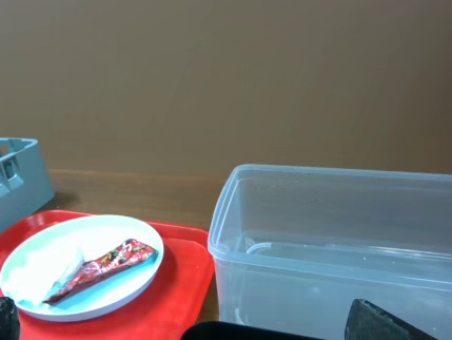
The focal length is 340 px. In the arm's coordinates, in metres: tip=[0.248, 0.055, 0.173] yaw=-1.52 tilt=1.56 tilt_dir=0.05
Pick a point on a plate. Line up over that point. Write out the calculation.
Plate: pixel (91, 235)
Where the gripper would land: below the image
Error right in the image ≈ -0.133 m
Error up in the image ≈ 0.320 m
Image right, in the arm's axes = (cos(yaw), sin(yaw)) = (cos(-1.52), sin(-1.52)) = (0.051, -0.999)
Image up, in the arm's axes = (-sin(yaw), cos(yaw)) = (0.999, 0.051)
Move = error right · image right + error up · image up = -0.133 · (0.051, -0.999) + 0.320 · (0.999, 0.051) = (0.313, 0.149) m
Goal = tip + move = (0.248, 0.055) + (0.313, 0.149) = (0.561, 0.204) m
Length of the move = √(0.313² + 0.149²) = 0.347 m
Already lined up (within 0.02 m)? 0.347 ≥ 0.02, so no
